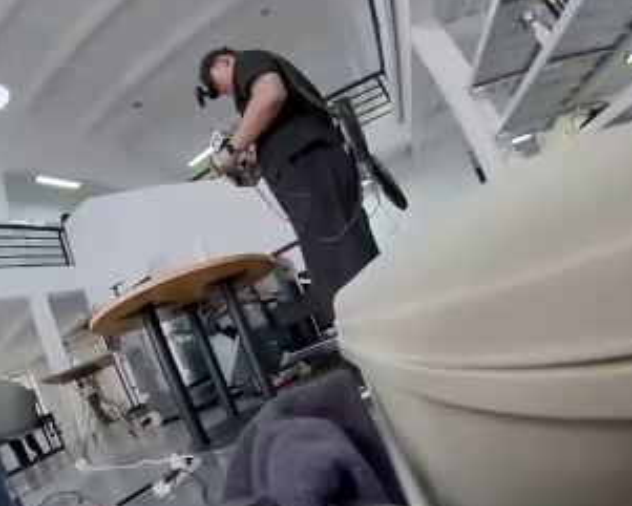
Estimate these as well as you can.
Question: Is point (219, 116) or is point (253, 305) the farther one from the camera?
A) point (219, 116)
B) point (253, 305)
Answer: A

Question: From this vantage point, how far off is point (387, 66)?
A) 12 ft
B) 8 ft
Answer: A

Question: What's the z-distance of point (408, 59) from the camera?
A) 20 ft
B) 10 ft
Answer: B

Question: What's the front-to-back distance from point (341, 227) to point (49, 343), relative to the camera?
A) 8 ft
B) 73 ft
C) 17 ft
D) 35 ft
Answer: A

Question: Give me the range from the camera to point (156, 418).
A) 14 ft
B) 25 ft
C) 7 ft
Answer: C

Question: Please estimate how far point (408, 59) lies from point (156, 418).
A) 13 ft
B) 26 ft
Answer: A

